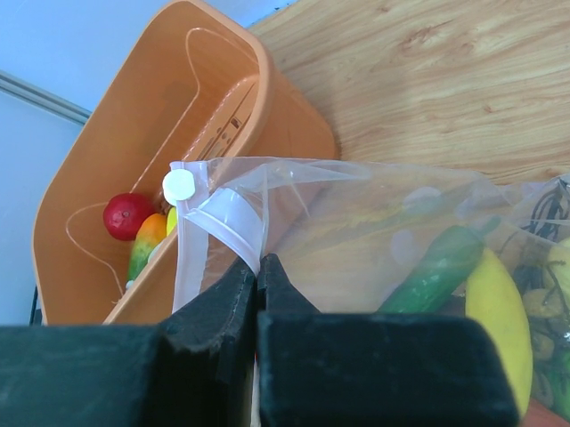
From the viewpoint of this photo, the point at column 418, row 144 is 39 cm away.
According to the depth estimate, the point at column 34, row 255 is 48 cm from the camera.
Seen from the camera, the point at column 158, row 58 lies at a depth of 48 cm.
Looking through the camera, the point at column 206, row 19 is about 43 cm away.
